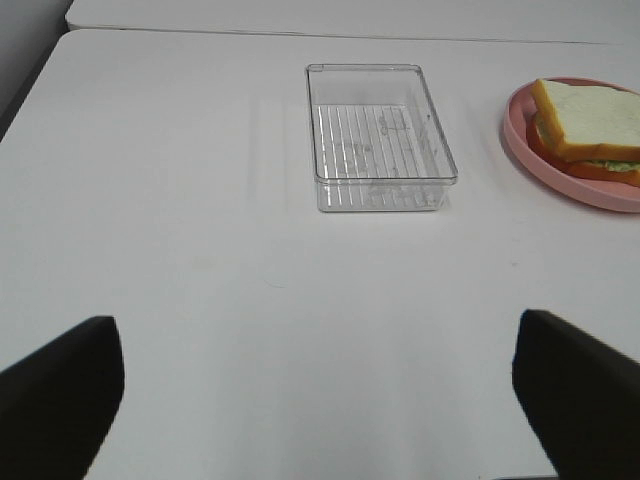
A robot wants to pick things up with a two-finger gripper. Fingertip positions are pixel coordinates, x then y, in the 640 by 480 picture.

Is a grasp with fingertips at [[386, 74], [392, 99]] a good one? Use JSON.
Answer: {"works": true}

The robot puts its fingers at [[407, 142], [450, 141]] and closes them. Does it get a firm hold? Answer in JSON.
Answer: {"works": true}

